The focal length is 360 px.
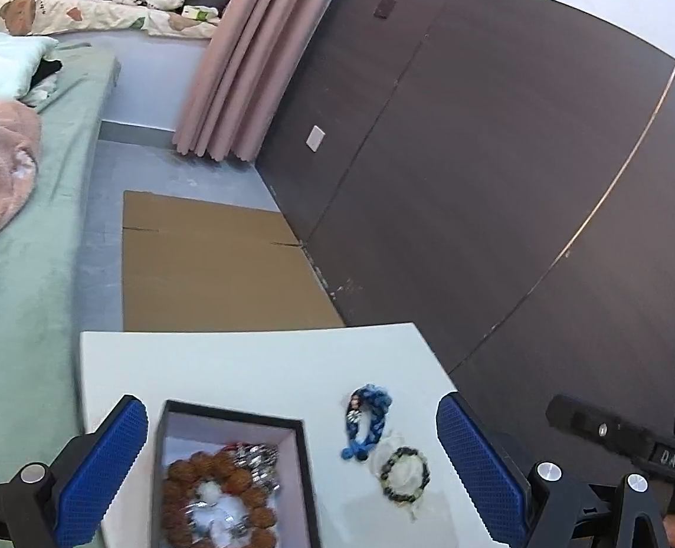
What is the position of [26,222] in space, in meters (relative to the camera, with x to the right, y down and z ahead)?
(-0.370, -0.071, 0.317)

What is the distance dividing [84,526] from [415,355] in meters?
0.48

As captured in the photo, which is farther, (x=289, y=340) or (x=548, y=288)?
(x=548, y=288)

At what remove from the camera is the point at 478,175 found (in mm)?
862

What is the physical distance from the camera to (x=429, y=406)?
0.43m

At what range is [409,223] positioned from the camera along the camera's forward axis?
1.03m

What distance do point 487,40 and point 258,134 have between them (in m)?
1.16

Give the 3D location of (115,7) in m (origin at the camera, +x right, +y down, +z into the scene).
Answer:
(-0.864, -1.152, 0.993)

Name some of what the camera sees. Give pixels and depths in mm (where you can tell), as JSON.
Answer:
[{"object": "blue braided bracelet", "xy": [367, 419]}, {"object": "brown bead bracelet", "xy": [219, 513]}, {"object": "dark bead bracelet", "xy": [404, 468]}, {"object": "dark panelled wall", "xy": [496, 182], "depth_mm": 822}, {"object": "black box", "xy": [171, 483]}, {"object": "white table", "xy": [243, 365], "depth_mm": 340}]

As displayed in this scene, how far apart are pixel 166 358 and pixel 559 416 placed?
0.31 meters

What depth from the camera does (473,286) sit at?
85.8 centimetres

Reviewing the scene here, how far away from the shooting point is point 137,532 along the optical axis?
0.17 meters

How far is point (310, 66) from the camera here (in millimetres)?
1492

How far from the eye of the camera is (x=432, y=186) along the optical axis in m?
0.98

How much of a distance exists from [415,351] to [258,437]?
0.984 ft

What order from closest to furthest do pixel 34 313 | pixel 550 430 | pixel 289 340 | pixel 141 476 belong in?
pixel 141 476
pixel 34 313
pixel 289 340
pixel 550 430

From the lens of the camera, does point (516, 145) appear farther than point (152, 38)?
No

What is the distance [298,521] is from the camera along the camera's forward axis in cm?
21.1
